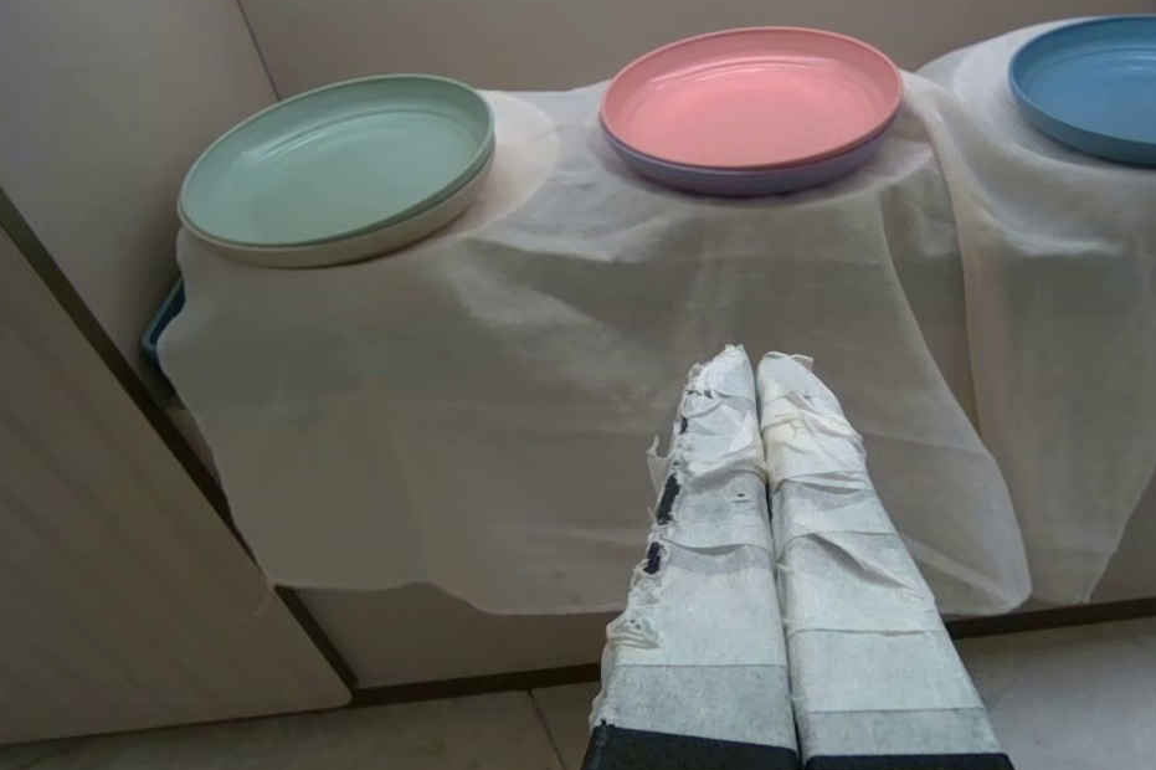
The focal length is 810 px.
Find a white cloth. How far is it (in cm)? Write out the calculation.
Location: (428, 390)
Endpoints: (165, 369), (954, 344)
Apparent size = sqrt((954 - 165)**2 + (369 - 344)**2) = 789 px
Actual size ~ 48.6 cm
Depth = focal length * actual size / apparent size = 810 * 48.6 / 789 = 49.9 cm
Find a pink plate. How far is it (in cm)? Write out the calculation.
Location: (749, 98)
Endpoints: (604, 98), (900, 98)
Apparent size = 900 - 604 = 296 px
Actual size ~ 19.7 cm
Depth = focal length * actual size / apparent size = 810 * 19.7 / 296 = 53.9 cm
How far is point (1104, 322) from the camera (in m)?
0.51
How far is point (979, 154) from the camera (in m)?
0.51
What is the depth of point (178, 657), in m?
0.70
